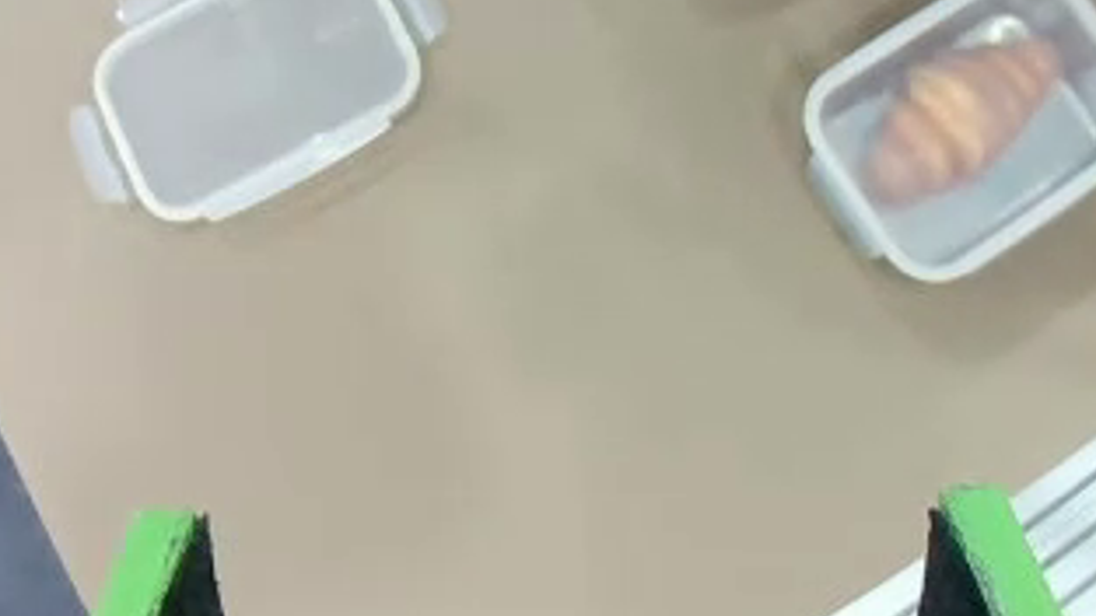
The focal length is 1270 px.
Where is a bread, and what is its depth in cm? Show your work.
Location: (961, 110)
Edge pixels: (913, 70), (999, 157)
Size in pixels = √((999 − 913)² + (157 − 70)²) = 122 px
True size ≈ 7.1 cm
Depth = focal length × true size / size in pixels = 1270 × 7.1 / 122 = 73.9 cm
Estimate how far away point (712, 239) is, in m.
0.724
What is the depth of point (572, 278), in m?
0.719
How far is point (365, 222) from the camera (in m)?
0.729
